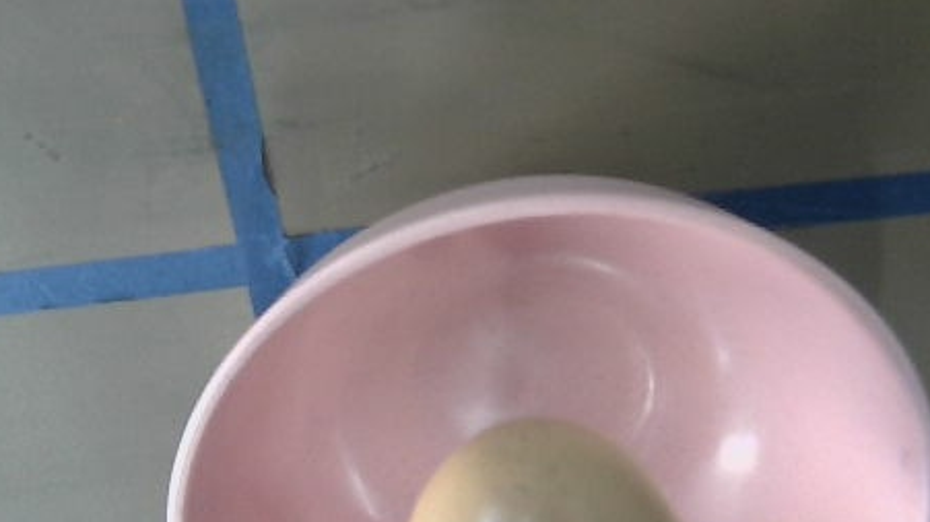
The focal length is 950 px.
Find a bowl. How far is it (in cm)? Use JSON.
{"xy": [617, 308], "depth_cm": 20.2}
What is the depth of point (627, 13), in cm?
18.5
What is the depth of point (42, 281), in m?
0.202
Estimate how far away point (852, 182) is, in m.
0.201
